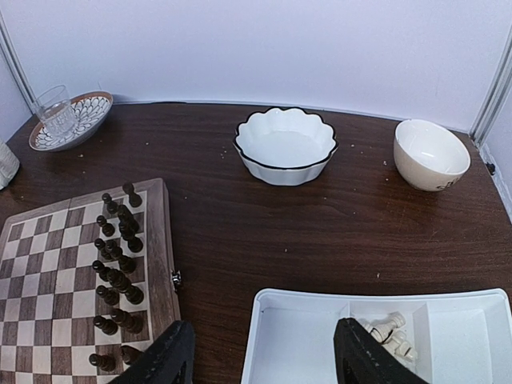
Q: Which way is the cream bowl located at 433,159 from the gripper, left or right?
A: right
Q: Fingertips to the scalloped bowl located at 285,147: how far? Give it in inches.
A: approx. 13.0 in
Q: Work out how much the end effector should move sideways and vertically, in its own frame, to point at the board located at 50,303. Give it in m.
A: left by 0.233 m, down by 0.116 m
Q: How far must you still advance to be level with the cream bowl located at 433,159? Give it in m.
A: approx. 0.282 m
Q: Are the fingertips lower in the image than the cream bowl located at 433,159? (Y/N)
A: Y
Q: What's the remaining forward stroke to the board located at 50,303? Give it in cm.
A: approx. 8.7 cm
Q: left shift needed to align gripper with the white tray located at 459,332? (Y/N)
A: N
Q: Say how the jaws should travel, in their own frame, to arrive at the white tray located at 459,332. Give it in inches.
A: right by 8.3 in, down by 5.3 in, forward by 2.6 in
